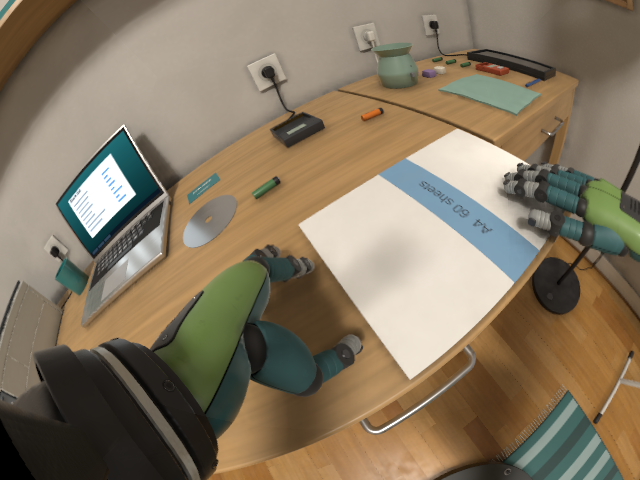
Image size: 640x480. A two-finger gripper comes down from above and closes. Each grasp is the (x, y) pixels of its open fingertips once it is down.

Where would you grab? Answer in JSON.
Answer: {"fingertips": [[250, 200], [286, 179]]}

